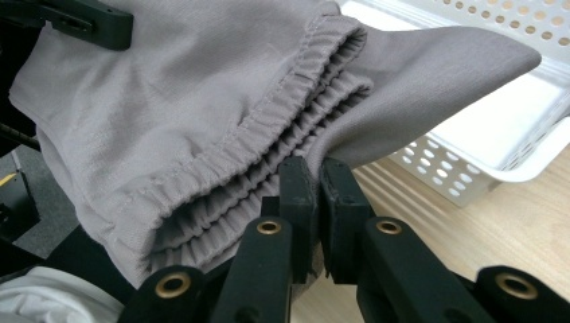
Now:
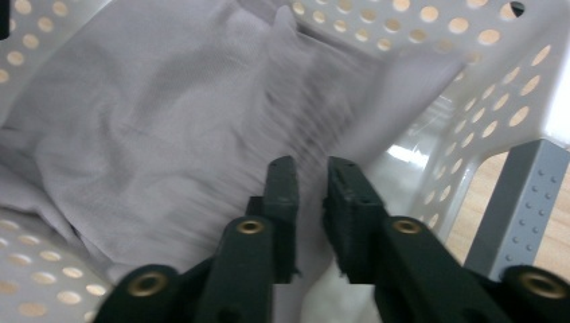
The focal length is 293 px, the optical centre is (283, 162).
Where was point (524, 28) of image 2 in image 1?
out of view
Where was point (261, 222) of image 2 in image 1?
on the gripper
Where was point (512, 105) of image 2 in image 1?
out of view
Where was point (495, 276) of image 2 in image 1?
on the gripper
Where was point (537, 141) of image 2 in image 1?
out of view
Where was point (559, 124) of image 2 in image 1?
out of view
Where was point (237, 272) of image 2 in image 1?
on the gripper
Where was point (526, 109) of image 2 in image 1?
out of view
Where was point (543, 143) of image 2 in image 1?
out of view
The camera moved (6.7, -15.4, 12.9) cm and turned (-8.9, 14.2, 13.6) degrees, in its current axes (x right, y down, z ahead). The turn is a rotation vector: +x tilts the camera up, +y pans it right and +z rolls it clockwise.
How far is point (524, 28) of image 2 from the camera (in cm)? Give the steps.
Match in image 1: out of view, so can't triangulate
Estimated depth ≈ 12.8 cm
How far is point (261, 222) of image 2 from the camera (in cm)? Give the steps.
Match in image 1: it moves with the camera, so can't triangulate
Estimated depth ≈ 7.3 cm
